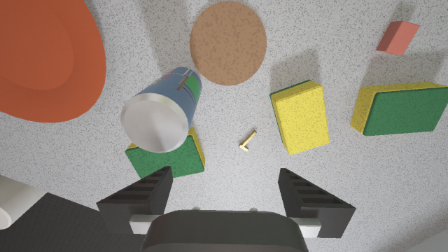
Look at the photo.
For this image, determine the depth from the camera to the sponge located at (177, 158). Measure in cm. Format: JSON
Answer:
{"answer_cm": 27.7}
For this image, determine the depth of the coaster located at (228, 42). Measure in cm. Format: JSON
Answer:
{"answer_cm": 23.1}
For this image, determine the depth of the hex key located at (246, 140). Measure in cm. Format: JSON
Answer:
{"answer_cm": 29.5}
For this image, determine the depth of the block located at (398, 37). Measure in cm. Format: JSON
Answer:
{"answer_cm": 22.0}
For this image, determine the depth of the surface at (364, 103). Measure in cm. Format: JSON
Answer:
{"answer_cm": 25.8}
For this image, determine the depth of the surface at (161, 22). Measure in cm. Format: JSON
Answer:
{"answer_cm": 22.3}
